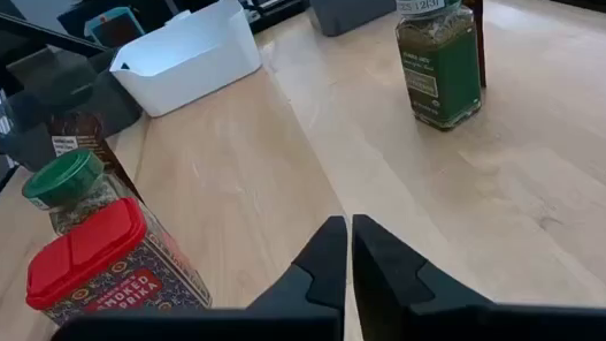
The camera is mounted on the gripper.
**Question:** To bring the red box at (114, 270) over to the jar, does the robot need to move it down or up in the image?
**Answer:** Up

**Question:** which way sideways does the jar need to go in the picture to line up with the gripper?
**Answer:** Left

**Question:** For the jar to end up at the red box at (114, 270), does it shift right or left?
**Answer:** Left

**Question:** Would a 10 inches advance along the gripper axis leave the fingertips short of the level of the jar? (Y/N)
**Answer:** N

